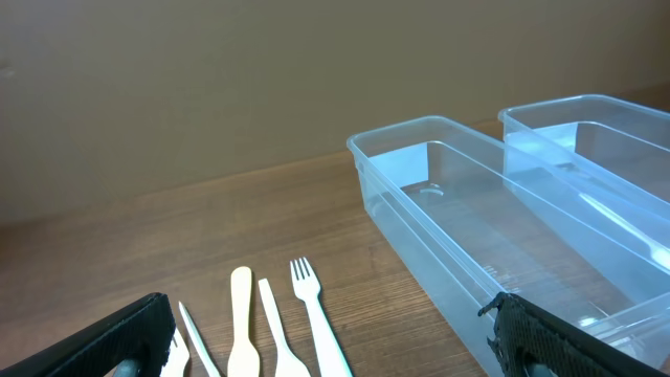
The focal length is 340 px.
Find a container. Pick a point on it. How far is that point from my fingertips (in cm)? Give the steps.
Where the fingertips would meet: pixel (332, 309), depth ≈ 9.5 cm
Container: pixel (464, 214), depth ≈ 41.3 cm
Forward = object depth - fingertip depth = 41.3 - 9.5 = 31.8 cm
Right of the fingertips ≈ 15.8 cm
Down from the fingertips ≈ -0.4 cm
Straight-line distance = √(forward² + right² + down²) = √(31.8² + 15.8² + (-0.4)²) = 35.5 cm
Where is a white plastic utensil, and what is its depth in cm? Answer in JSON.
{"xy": [243, 360], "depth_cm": 28.5}
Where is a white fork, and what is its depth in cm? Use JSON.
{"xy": [331, 352], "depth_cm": 28.0}
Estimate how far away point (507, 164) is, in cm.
34.1
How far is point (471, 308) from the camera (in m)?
0.23
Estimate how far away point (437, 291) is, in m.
0.29
